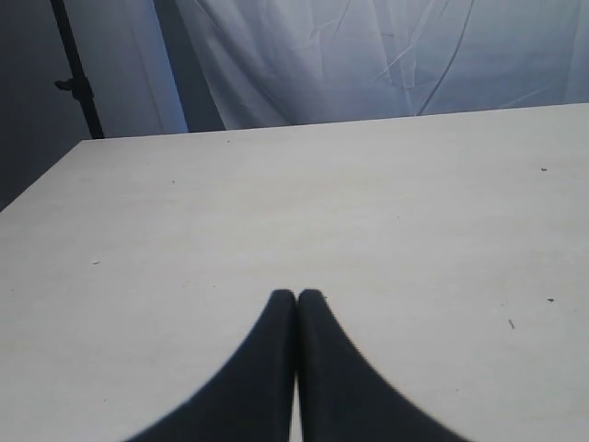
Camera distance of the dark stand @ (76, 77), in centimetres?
79.0

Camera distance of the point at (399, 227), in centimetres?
44.9

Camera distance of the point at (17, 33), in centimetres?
101.9

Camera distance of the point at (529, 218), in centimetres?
44.0

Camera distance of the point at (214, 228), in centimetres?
48.0

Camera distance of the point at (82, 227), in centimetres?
50.8

